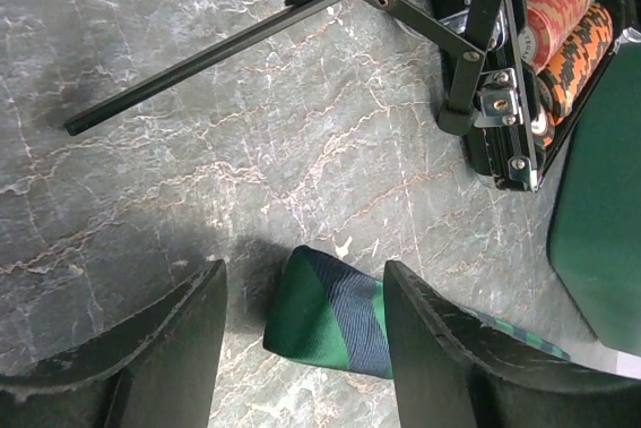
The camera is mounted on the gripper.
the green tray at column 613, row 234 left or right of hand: right
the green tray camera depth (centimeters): 35.5
